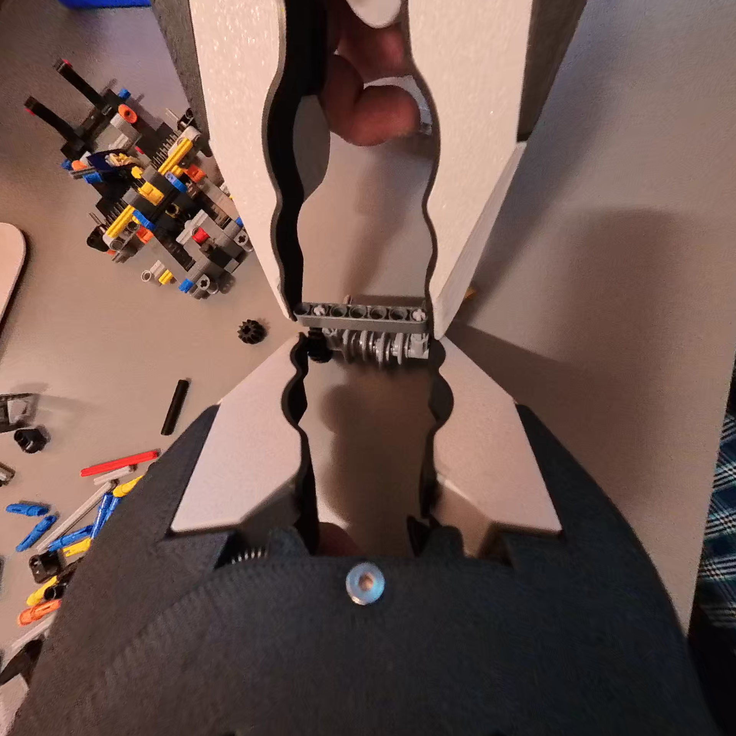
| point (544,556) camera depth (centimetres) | 5.6 |
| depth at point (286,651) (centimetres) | 4.2 |
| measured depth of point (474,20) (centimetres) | 6.5 |
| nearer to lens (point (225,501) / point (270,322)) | point (225,501) |
